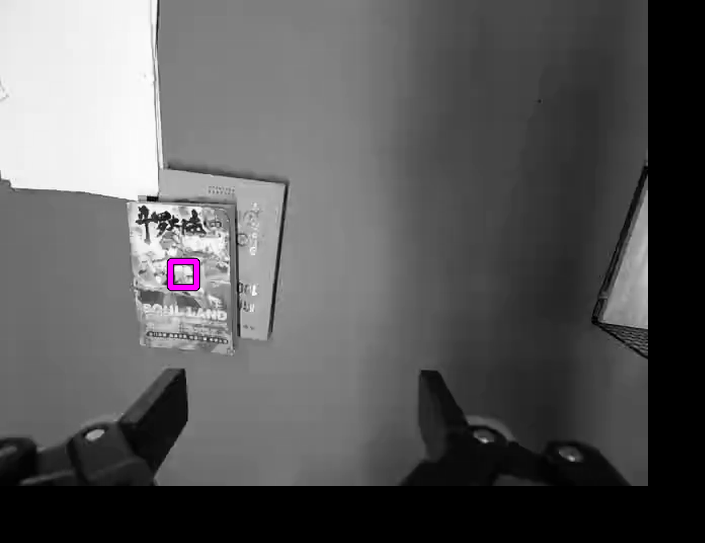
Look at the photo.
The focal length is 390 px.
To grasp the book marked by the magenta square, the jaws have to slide left.
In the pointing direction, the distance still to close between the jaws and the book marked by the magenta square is 378 millimetres.
